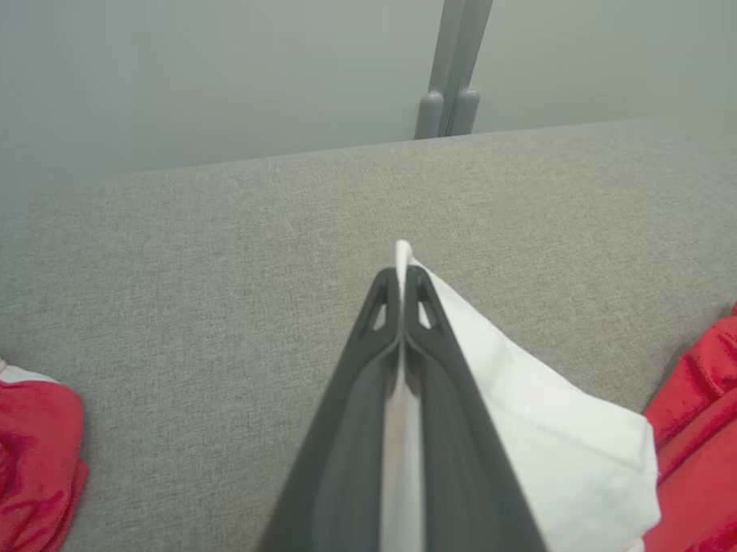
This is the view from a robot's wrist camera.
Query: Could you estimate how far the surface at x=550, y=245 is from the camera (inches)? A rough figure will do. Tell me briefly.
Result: From where the picture was taken, the surface at x=550, y=245 is about 11 inches away.
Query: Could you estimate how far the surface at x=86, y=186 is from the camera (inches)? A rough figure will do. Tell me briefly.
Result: From where the picture was taken, the surface at x=86, y=186 is about 12 inches away.
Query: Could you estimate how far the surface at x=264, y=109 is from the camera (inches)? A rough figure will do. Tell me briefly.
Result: From where the picture was taken, the surface at x=264, y=109 is about 22 inches away.
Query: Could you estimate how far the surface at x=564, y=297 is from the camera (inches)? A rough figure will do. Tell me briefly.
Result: From where the picture was taken, the surface at x=564, y=297 is about 10 inches away.
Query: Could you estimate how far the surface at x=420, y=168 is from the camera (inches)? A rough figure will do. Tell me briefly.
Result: From where the picture was taken, the surface at x=420, y=168 is about 13 inches away.
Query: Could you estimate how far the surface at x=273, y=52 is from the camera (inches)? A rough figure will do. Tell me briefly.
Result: From where the picture was taken, the surface at x=273, y=52 is about 20 inches away.
